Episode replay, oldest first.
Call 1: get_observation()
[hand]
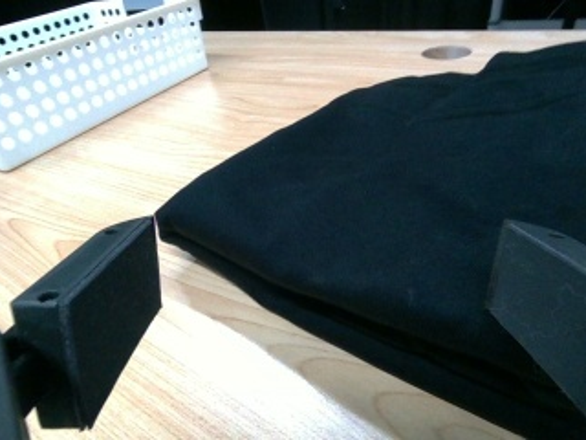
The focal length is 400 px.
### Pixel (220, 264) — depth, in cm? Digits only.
18.6

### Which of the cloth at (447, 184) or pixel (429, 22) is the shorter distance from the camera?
cloth at (447, 184)

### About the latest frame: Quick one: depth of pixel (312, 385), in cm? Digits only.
14.5

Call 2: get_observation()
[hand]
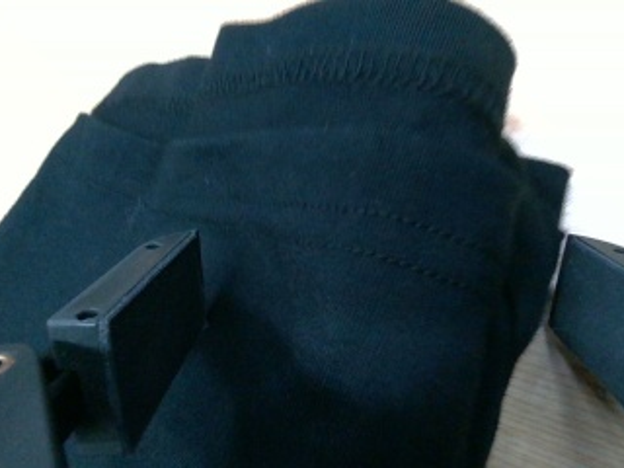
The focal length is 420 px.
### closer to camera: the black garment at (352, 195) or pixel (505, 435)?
black garment at (352, 195)

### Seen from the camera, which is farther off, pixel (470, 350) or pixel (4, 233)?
pixel (4, 233)

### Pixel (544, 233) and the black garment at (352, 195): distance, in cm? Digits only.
4.6

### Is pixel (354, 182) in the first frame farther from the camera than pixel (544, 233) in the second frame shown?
yes

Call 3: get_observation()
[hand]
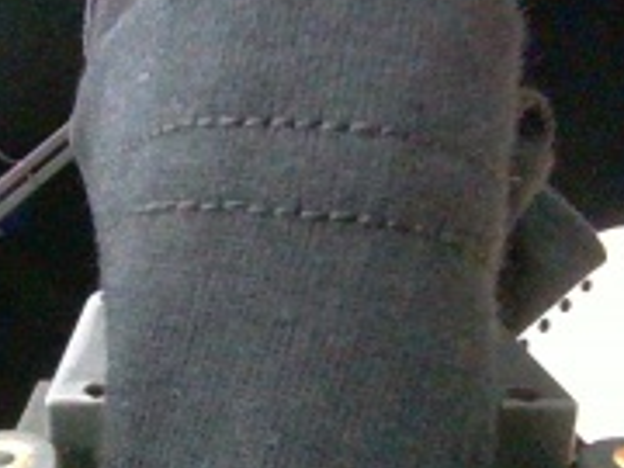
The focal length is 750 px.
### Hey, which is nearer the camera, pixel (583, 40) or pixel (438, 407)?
pixel (438, 407)

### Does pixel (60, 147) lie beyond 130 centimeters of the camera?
no

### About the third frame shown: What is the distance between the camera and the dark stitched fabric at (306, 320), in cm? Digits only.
6.6

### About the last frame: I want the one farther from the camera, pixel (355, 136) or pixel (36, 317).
pixel (36, 317)

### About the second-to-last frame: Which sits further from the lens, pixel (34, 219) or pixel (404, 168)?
pixel (34, 219)

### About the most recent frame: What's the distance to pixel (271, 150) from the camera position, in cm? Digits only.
6.9

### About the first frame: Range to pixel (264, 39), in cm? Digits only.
58.1

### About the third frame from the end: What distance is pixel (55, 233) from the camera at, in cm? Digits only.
24.5

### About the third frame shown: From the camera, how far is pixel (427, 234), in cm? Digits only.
6.9

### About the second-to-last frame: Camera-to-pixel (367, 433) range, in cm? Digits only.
6.7

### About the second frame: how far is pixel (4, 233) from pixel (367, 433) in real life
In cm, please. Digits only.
15.9

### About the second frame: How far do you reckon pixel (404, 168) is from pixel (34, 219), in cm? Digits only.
14.9

